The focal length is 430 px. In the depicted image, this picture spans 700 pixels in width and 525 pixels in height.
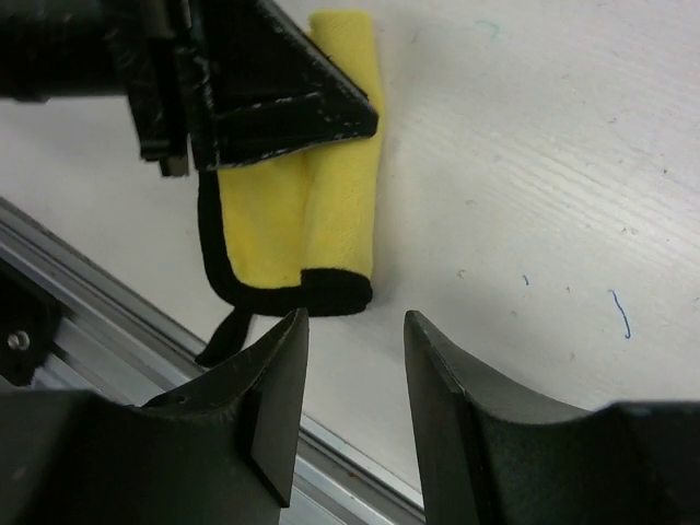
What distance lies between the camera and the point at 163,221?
27.3 centimetres

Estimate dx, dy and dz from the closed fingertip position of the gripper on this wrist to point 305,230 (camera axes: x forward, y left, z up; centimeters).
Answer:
(6.3, 2.5, 3.7)

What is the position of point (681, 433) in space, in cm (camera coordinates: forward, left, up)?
(3.2, -2.4, -1.2)

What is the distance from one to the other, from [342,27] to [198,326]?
18.9cm

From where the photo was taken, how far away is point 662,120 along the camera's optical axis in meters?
0.19

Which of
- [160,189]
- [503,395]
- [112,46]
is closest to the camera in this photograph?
[503,395]

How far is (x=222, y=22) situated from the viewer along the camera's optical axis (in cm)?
14.9

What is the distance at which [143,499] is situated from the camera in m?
0.04

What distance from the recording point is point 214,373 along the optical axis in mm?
91

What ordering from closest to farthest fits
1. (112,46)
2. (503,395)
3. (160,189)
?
(503,395) → (112,46) → (160,189)

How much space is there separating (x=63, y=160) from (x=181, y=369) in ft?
0.56

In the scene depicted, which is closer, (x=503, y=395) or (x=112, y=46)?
(x=503, y=395)

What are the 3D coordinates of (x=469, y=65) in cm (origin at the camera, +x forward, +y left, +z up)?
(21.3, -5.5, 10.2)

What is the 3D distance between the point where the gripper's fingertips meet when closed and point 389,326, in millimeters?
86

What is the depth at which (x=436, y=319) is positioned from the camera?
22.4 cm

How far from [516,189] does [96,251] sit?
0.27 meters

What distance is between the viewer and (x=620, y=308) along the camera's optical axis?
19.8 centimetres

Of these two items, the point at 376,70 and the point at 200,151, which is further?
the point at 376,70

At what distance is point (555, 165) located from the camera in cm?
20.4

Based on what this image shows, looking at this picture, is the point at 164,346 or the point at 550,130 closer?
the point at 550,130

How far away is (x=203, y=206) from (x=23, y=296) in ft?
0.54

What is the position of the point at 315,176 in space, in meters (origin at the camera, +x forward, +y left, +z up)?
(0.212, 0.021, 0.046)

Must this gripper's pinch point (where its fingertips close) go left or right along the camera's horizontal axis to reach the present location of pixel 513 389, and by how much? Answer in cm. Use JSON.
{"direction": "right", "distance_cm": 3.0}

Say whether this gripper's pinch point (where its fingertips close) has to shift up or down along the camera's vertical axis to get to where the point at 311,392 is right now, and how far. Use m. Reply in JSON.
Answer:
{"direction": "down", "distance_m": 0.053}

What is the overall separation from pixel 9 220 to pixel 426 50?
317mm

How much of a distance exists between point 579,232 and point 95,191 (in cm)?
29.8

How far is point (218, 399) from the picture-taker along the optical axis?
0.07 m
